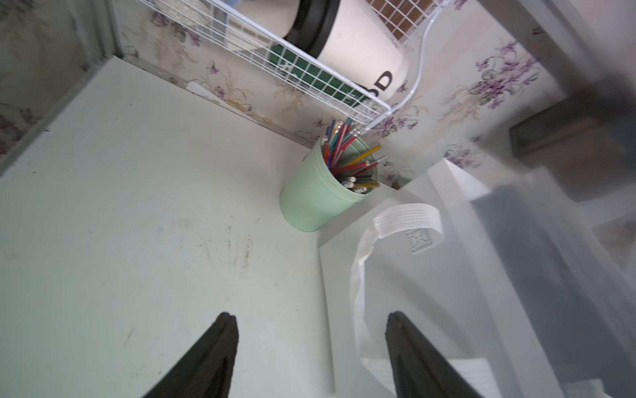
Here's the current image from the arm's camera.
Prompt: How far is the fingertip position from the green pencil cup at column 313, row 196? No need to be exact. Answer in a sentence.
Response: Distance from the claw tips to the green pencil cup at column 313, row 196 is estimated at 24 cm.

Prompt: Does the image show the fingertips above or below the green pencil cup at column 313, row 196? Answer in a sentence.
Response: In the image, the fingertips are below the green pencil cup at column 313, row 196.

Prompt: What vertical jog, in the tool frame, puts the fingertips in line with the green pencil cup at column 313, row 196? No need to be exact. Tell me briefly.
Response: It's 6 cm down in the gripper's frame.

